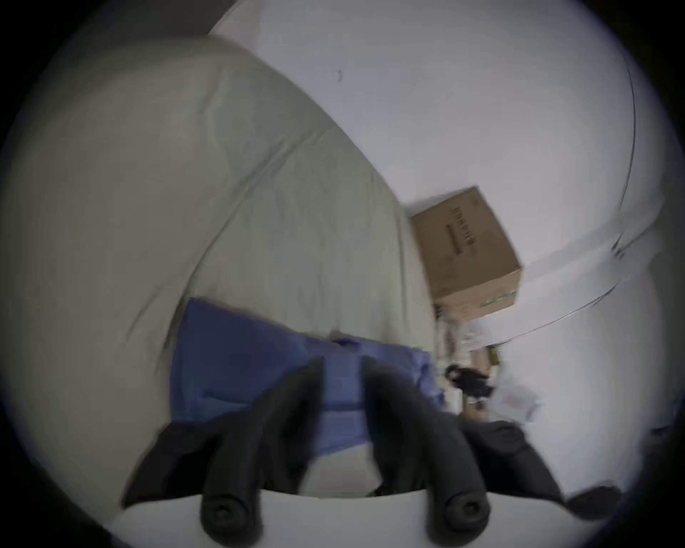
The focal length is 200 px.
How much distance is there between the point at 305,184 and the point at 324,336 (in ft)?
0.899

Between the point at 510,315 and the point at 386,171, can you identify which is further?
the point at 510,315

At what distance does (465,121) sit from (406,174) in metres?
0.440

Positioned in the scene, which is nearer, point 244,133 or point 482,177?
point 244,133

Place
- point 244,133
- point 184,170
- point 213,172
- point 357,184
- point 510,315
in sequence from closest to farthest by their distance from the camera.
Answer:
point 184,170
point 213,172
point 244,133
point 357,184
point 510,315

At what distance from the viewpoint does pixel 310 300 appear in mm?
270

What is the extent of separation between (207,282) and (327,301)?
0.565 feet

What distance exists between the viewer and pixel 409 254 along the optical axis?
32.53 inches

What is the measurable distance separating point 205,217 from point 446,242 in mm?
1111

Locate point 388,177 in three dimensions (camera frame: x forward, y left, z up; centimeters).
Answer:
(101.2, -24.9, 53.2)

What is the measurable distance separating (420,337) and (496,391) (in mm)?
340

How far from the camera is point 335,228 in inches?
15.36

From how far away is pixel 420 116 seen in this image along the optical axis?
704 mm

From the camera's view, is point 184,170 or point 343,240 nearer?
point 184,170

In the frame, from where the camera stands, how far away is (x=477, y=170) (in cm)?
91.2

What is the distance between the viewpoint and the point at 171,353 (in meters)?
0.116

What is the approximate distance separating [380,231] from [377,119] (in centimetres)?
58.5

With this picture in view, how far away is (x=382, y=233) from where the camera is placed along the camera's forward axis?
0.616 meters

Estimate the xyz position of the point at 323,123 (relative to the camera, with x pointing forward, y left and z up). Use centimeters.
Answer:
(60.1, 7.0, 54.9)

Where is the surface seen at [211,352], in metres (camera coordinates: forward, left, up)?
(0.139, 0.110, -0.065)

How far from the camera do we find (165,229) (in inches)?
5.46

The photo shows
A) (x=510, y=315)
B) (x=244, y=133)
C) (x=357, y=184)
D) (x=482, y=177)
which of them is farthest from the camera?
(x=510, y=315)

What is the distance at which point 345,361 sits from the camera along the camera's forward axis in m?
0.256
